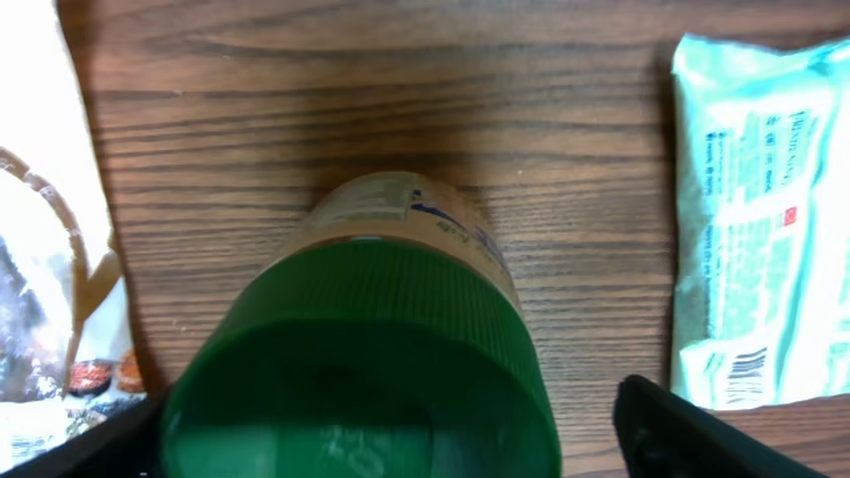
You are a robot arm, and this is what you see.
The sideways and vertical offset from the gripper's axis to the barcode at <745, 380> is 108 millimetres right and 31 millimetres down.
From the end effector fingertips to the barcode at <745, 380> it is 118 millimetres.
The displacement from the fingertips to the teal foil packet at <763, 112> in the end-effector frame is 84 millimetres right, 55 millimetres up and 37 millimetres forward.
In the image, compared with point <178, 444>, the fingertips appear higher.
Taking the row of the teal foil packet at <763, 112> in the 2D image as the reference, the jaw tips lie below it.
